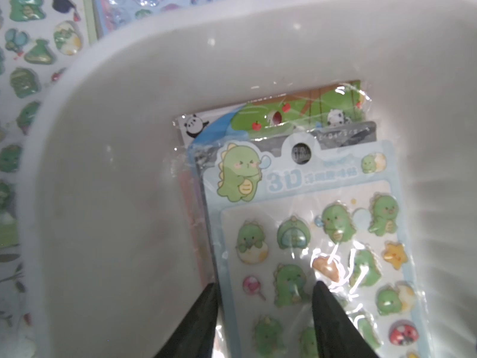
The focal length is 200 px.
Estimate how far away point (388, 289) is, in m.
0.09
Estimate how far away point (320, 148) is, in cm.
8.4
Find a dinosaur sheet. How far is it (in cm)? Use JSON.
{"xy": [306, 236], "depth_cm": 8.3}
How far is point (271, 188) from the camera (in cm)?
8.1
